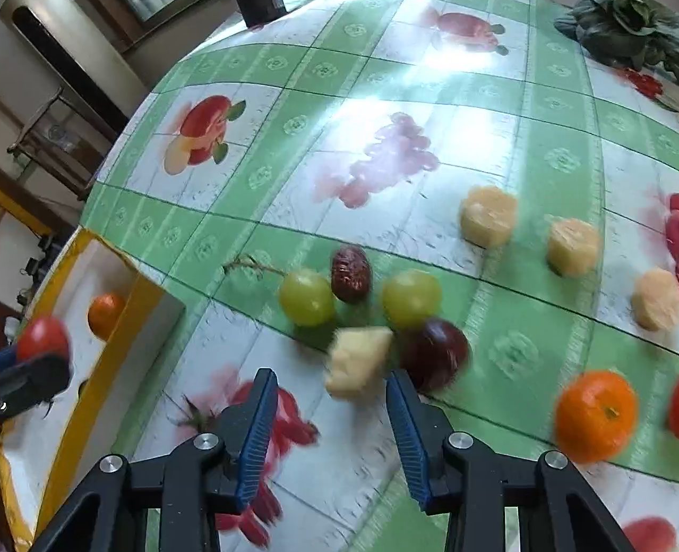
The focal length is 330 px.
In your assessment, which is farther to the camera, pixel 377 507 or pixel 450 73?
pixel 450 73

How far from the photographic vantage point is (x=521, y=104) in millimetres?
191

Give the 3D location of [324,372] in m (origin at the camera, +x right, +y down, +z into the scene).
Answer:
(-0.007, 0.045, 0.149)

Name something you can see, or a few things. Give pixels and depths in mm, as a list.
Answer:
- glossy tablecloth (472, 94): 210 mm

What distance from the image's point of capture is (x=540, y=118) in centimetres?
18.0

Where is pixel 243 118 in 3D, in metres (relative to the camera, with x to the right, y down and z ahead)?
(-0.085, -0.144, 0.265)

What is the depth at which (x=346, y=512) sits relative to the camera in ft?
0.374

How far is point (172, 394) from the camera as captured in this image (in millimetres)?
171

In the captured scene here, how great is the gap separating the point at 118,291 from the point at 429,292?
0.809 feet

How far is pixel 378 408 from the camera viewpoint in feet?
0.438

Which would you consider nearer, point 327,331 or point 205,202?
point 327,331

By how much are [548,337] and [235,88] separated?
0.324m

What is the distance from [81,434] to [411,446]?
0.195 meters

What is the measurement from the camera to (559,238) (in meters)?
0.122

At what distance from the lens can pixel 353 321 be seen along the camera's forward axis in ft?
0.513

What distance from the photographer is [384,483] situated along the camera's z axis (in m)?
0.116

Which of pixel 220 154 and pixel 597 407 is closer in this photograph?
pixel 597 407

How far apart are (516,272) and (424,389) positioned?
0.234 ft
